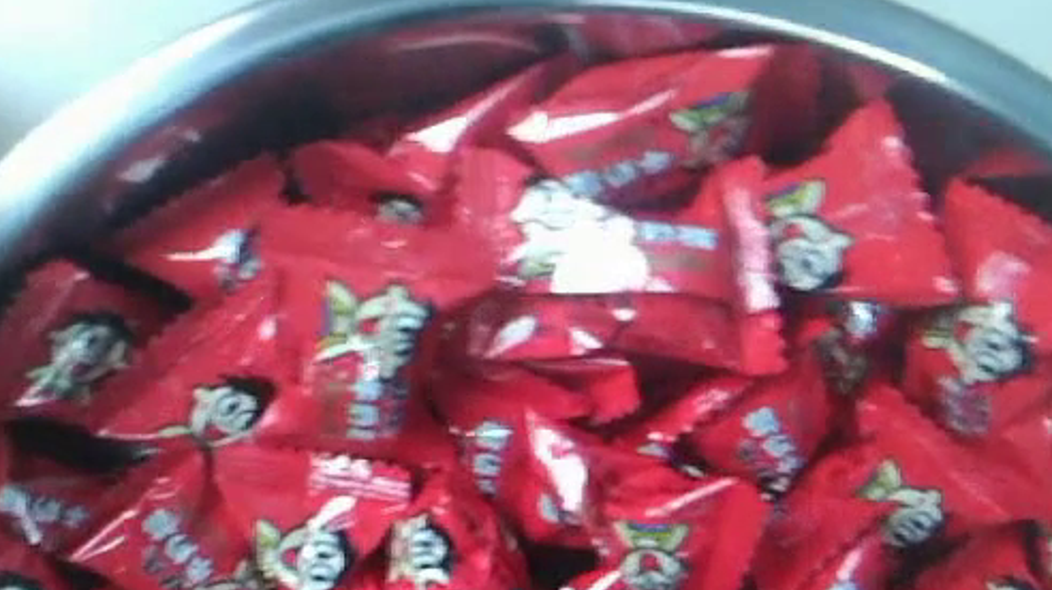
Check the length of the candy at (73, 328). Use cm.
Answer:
2.5cm
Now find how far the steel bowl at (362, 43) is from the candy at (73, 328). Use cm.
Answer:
5.9cm
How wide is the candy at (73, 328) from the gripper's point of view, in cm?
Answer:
1.7cm
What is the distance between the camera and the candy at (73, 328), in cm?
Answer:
15.5cm
